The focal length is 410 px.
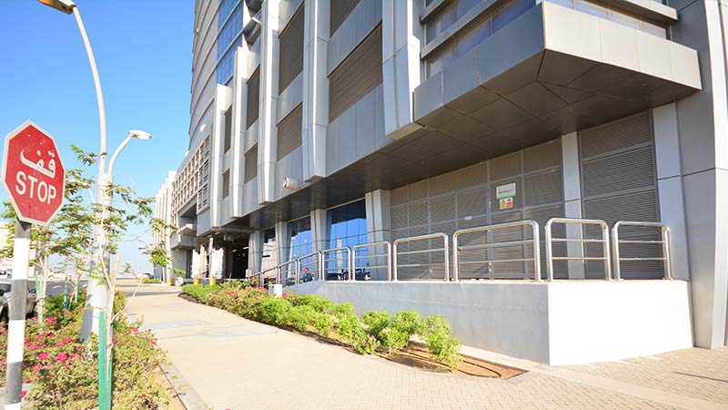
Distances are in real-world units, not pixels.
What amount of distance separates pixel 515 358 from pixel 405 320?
6.78ft

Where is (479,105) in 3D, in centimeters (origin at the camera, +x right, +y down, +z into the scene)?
(263, -228, 933)

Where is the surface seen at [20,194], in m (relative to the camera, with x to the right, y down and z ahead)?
(-2.44, -0.07, 2.90)

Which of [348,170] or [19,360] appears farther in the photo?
[348,170]

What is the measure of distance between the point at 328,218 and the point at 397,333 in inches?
573

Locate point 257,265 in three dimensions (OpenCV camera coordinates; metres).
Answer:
(-8.01, 4.53, 30.58)

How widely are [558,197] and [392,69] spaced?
5749 millimetres

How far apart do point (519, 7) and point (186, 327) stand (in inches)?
483

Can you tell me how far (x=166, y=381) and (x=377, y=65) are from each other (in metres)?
10.7

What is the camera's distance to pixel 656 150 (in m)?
8.84

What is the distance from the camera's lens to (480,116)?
9.90 m

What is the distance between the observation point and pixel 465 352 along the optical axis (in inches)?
303

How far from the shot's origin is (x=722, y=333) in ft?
26.0

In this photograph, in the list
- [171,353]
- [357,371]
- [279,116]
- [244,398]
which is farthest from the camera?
[279,116]

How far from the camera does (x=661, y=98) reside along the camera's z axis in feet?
28.1

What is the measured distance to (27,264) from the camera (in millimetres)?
3061

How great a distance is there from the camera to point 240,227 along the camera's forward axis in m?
30.5

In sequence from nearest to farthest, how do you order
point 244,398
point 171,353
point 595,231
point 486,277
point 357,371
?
1. point 244,398
2. point 357,371
3. point 171,353
4. point 595,231
5. point 486,277

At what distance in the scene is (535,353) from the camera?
6887 mm

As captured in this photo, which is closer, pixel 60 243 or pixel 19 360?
pixel 19 360

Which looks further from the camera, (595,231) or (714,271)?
(595,231)

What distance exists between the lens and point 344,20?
15.6 metres

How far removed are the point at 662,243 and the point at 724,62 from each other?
3.81 meters
